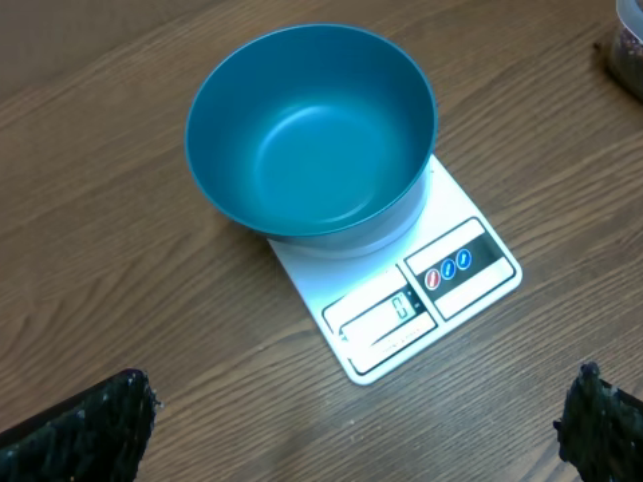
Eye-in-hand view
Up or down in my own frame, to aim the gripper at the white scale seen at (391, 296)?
down
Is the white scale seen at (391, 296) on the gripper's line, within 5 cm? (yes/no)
no
